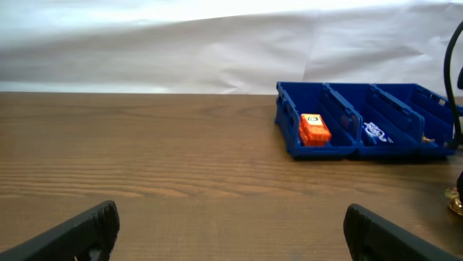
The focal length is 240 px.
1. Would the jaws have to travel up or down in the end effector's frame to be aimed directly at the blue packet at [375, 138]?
It's down.
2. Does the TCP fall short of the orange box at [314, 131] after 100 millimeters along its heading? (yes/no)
Yes
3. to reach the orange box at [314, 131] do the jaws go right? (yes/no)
Yes
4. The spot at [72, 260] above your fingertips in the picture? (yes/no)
No.
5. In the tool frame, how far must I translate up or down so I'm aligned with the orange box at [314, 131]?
Shift 0.099 meters down.
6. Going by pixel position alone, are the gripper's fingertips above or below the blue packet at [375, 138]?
The gripper's fingertips appear below the blue packet at [375, 138] in the camera image.
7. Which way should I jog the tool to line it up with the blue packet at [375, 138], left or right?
For the blue packet at [375, 138], it's right.
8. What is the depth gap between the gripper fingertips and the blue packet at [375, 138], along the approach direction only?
The blue packet at [375, 138] is 0.288 meters ahead.
